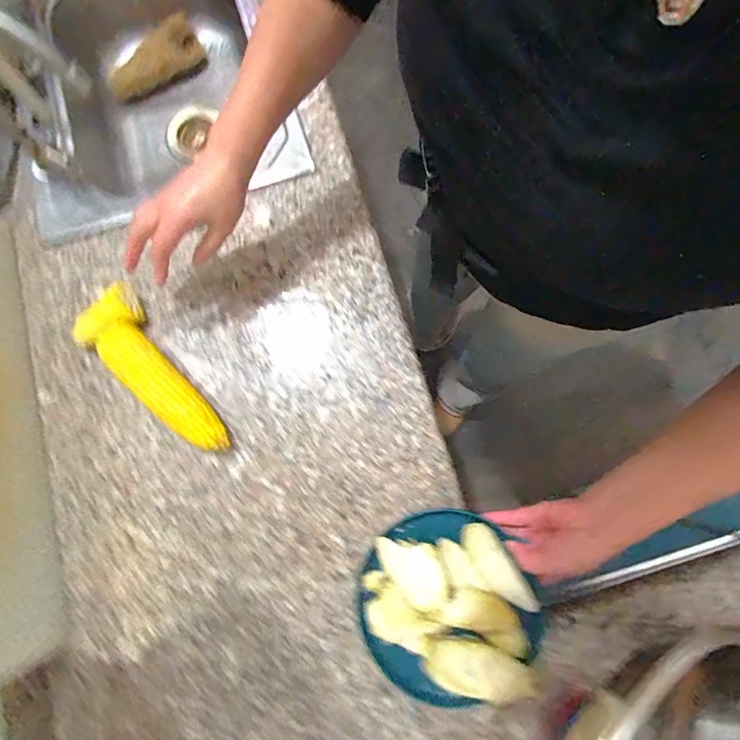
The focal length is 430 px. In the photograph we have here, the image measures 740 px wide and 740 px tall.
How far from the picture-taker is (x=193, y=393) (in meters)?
0.521

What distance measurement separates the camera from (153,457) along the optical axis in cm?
54.6

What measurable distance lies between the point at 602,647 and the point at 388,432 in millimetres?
348

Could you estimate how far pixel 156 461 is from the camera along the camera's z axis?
0.547 meters

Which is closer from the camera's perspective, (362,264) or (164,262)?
(164,262)

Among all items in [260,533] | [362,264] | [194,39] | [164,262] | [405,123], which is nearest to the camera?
[164,262]

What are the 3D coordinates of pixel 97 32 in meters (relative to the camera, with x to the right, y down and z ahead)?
(-0.448, -0.556, 0.702)

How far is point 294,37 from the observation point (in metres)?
0.397

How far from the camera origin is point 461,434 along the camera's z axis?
1.244 m

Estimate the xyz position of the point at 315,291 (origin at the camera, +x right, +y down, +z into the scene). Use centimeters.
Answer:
(-7.4, -10.7, 58.1)

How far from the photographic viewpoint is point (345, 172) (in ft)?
2.010

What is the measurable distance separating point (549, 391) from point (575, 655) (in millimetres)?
816

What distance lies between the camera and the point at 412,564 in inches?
18.54

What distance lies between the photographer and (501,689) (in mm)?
447

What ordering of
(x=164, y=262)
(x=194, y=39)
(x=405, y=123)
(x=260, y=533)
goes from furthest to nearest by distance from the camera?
(x=405, y=123) → (x=194, y=39) → (x=260, y=533) → (x=164, y=262)

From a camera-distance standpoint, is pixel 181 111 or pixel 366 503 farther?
pixel 181 111

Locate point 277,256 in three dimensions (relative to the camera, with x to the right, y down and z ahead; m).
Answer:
(-0.128, -0.156, 0.587)

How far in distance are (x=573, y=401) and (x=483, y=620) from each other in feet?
2.898

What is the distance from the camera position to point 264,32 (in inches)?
15.42

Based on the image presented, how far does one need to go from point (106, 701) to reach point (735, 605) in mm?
735

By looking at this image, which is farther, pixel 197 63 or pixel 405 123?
pixel 405 123

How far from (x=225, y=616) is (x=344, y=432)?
25.7 cm

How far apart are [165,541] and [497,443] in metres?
0.947
